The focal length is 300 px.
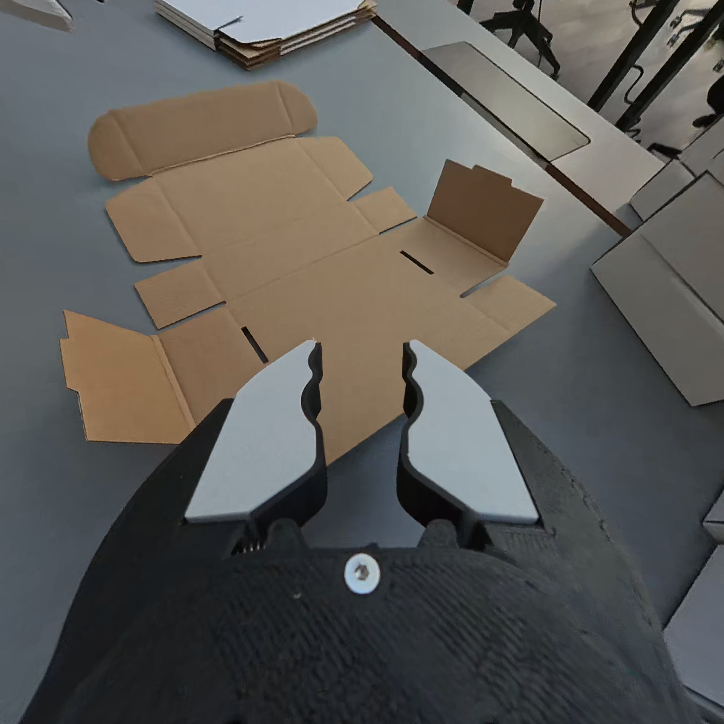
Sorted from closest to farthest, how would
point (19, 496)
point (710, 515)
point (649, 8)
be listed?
point (19, 496) < point (710, 515) < point (649, 8)

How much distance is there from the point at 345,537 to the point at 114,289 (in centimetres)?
24.5

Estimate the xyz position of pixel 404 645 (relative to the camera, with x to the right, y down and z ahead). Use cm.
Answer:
(0.6, 4.0, 4.3)

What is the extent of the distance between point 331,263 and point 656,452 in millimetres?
303

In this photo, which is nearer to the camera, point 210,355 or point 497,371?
point 210,355

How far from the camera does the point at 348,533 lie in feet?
0.619

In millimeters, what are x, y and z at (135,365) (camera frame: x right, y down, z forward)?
(-137, 2, 184)

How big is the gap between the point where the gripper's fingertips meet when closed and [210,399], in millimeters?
126

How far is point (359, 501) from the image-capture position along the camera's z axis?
19.6 centimetres

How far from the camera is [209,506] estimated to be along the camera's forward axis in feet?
0.209

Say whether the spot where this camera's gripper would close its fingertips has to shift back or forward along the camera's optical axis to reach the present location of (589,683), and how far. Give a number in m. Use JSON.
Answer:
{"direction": "back", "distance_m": 0.105}

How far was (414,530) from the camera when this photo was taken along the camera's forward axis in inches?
7.65

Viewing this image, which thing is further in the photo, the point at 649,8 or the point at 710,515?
the point at 649,8

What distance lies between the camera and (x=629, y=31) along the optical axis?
2.401 meters

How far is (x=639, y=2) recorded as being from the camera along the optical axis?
2.651 metres

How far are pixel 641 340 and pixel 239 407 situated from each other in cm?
35.2

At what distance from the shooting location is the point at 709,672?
158mm

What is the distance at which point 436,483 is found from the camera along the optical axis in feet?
0.224

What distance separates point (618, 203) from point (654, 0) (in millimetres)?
4300

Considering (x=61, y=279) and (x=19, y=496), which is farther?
(x=61, y=279)

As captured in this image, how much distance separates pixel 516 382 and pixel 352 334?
0.454 ft

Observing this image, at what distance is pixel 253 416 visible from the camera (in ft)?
0.283

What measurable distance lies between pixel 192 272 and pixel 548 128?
0.475 meters

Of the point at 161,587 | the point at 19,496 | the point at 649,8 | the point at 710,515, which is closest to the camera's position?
the point at 161,587

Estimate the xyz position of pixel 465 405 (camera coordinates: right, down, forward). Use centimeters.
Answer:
(3.1, 1.3, 9.1)

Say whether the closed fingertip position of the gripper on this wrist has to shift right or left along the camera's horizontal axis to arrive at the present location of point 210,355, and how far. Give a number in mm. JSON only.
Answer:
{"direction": "left", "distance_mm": 110}

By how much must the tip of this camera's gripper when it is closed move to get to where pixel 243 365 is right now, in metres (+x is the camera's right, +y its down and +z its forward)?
(-0.086, 0.010, 0.076)
